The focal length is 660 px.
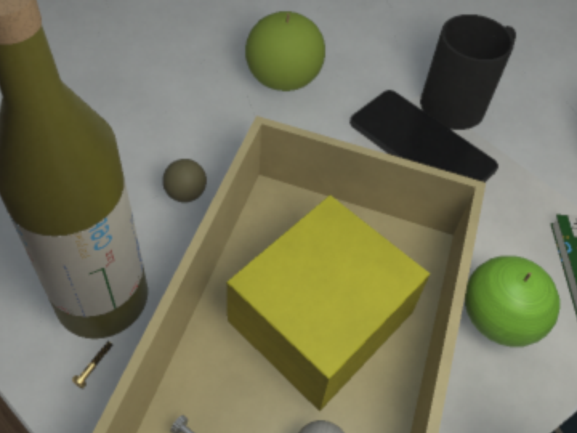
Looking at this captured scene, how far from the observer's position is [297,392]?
51.2cm

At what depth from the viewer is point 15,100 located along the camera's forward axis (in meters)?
0.337

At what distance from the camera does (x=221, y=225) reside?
542 mm

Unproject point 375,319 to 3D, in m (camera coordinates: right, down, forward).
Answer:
(0.061, 0.072, 0.476)

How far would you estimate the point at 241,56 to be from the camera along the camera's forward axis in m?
0.720

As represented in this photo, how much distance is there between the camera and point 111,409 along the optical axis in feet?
1.389

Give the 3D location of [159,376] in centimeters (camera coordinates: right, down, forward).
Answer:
(-9.6, 11.7, 49.9)

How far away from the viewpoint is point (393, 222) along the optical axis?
60.4cm

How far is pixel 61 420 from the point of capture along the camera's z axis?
49.2 centimetres

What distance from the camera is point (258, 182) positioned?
62.0 cm

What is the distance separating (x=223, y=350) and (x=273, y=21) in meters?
0.321

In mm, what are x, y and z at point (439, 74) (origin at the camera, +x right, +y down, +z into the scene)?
(147, -137, 636)

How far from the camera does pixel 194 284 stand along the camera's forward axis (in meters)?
0.516
